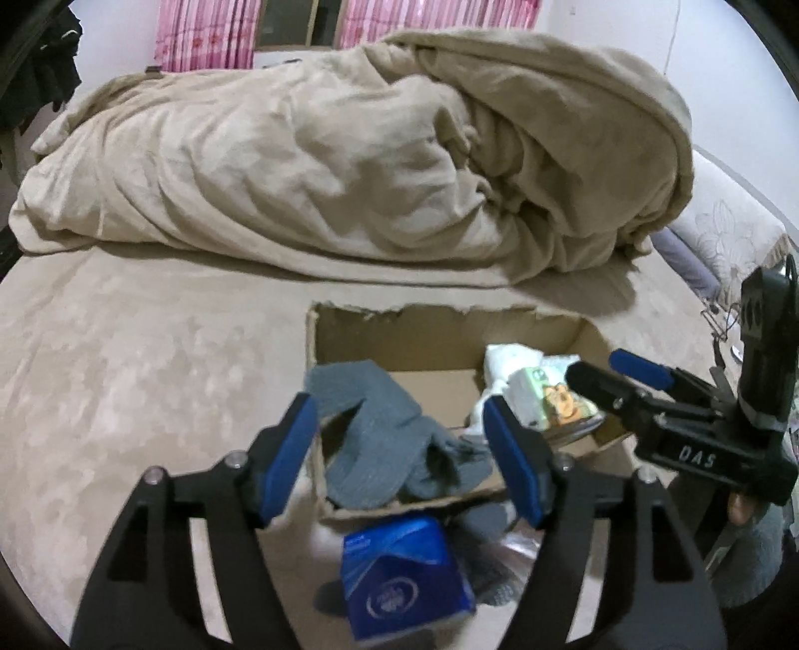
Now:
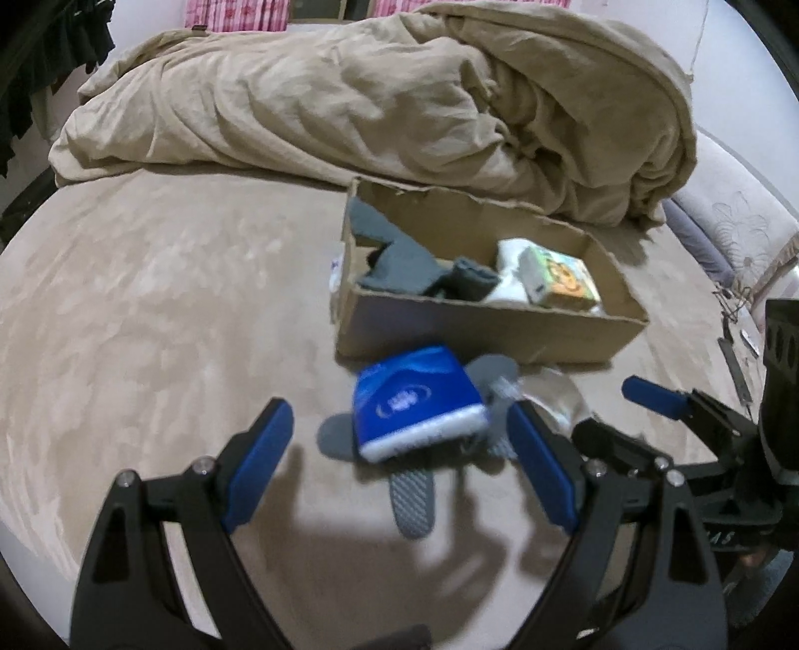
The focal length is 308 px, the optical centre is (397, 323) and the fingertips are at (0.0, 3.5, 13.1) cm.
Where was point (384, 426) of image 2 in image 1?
[376, 626]
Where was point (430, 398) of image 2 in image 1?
[417, 599]
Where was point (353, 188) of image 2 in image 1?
[311, 327]
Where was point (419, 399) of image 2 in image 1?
[406, 599]
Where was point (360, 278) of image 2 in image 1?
[331, 489]
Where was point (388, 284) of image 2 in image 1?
[363, 482]
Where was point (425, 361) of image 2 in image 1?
[410, 544]
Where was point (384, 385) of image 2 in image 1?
[371, 571]
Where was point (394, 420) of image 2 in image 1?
[384, 622]
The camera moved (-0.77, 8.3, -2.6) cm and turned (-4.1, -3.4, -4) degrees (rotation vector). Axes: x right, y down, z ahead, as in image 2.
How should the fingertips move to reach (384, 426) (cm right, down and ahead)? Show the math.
In image 1: (376, 626)
Lens distortion: too large to triangulate
Depth ≈ 12.1 cm
Right of the camera ≈ -0.5 cm
Down from the camera ≈ 4.2 cm
Offset = (right, down, depth) − fingertips = (-0.5, 4.2, 12.1) − (0.0, 3.5, 13.1) = (-0.5, 0.7, -1.0) cm
If I closed now, would that point be between the fingertips? yes
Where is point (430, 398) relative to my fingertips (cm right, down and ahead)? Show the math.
In image 1: (417, 599)
Lens distortion: too large to triangulate
Depth ≈ 12.7 cm
Right of the camera = (x − centre x) × depth ÷ focal length = (430 − 397) × 12.7 ÷ 308 = 1.4 cm
Down from the camera = (y − centre y) × depth ÷ focal length = (398 − 323) × 12.7 ÷ 308 = 3.1 cm
Offset = (right, down, depth) − fingertips = (1.4, 3.1, 12.7) − (0.0, 3.5, 13.1) = (1.4, -0.4, -0.4) cm
If I closed now, would that point be between the fingertips? yes
